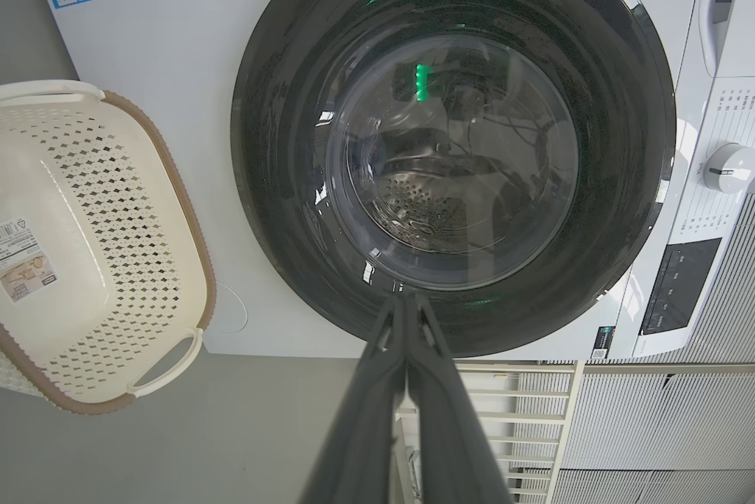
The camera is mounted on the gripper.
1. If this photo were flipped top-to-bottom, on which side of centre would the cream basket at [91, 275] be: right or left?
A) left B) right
A
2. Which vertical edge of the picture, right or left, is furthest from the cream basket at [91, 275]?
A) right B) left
A
